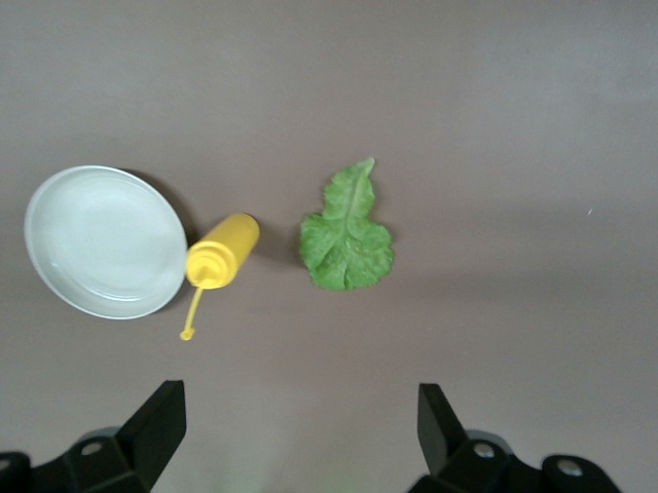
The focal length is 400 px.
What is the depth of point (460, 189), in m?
0.486
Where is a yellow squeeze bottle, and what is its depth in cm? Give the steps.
Location: (216, 257)
Edges: (187, 257), (226, 285)
Apparent size = √((226 - 187)² + (285 - 257)²) = 48 px
Actual size ≈ 4.3 cm
Distance from the camera = focal length × actual size / apparent size = 400 × 4.3 / 48 = 35.8 cm
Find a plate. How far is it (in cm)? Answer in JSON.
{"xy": [106, 240], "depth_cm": 50.7}
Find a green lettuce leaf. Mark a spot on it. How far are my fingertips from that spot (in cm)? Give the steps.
Where the fingertips would meet: pixel (305, 392), depth ≈ 16.4 cm
Green lettuce leaf: pixel (345, 251), depth ≈ 49.5 cm
Forward = object depth - fingertip depth = 49.5 - 16.4 = 33.1 cm
Right of the fingertips ≈ 2.9 cm
Down from the fingertips ≈ -5.6 cm
Straight-line distance = √(forward² + right² + down²) = √(33.1² + 2.9² + (-5.6)²) = 33.7 cm
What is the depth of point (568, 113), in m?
0.457
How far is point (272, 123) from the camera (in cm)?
46.6
